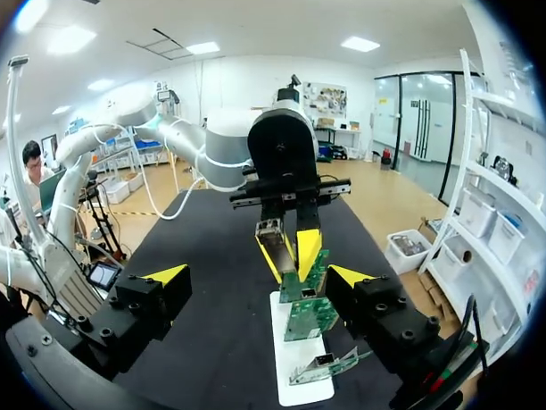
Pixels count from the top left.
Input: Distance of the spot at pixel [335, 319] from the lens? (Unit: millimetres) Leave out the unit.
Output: 205
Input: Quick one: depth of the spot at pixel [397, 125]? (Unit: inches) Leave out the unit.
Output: 128.6
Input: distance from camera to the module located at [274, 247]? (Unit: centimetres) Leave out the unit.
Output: 11.2
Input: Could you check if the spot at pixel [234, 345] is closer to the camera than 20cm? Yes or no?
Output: no
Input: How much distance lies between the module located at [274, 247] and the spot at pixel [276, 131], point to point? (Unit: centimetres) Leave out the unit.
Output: 11.7
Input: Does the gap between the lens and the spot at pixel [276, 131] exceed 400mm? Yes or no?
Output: no
